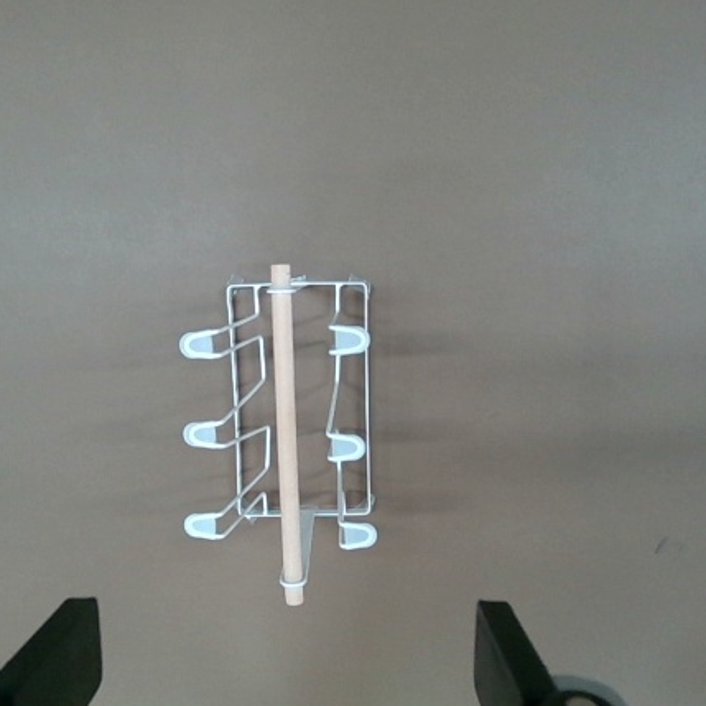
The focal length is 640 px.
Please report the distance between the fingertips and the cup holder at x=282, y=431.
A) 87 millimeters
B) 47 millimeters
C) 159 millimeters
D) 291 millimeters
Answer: D) 291 millimeters
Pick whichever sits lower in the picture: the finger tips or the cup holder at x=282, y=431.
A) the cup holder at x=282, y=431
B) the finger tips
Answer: B) the finger tips
